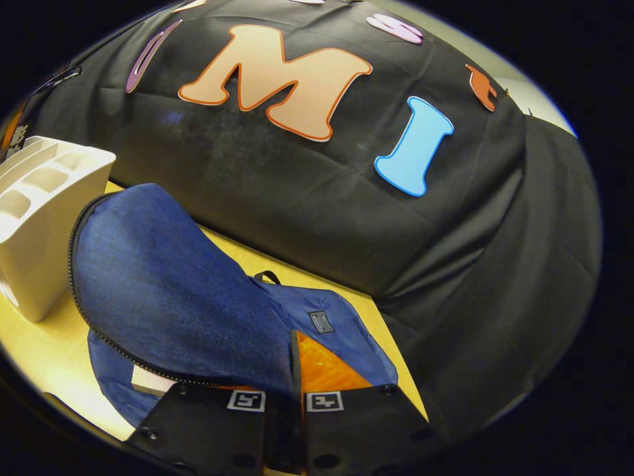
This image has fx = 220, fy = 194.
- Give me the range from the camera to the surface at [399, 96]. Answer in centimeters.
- 38.5 centimeters
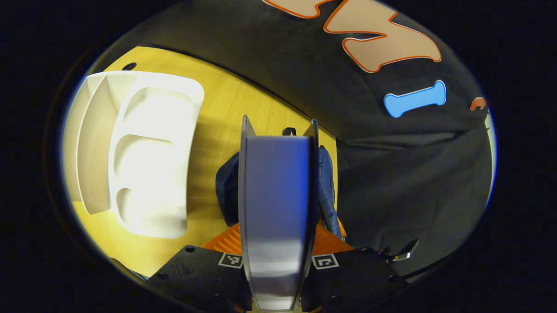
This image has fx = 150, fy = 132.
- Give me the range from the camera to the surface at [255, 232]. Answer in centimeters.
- 6.2 centimeters
